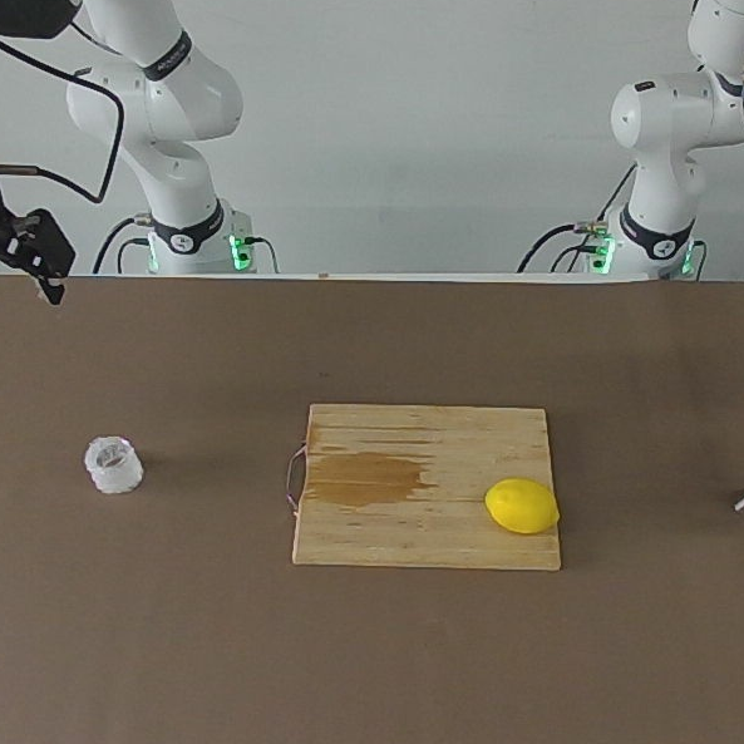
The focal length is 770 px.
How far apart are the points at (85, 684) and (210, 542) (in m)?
0.21
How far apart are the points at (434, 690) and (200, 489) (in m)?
0.40
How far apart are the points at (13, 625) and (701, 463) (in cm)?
89.2
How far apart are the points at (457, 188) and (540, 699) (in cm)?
132.7
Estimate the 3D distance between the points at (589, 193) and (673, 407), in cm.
93.5
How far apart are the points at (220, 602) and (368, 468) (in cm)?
25.1
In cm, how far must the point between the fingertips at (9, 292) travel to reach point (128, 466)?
31.7
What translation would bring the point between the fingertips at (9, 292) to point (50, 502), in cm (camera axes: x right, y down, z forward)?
-8.4, 22.7, 26.6
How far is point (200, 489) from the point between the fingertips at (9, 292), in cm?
36.9
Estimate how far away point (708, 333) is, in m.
1.18
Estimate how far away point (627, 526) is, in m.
0.99
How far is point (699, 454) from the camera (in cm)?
105.2
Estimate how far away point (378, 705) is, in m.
0.85
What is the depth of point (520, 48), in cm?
158.2
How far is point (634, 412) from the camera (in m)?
1.10
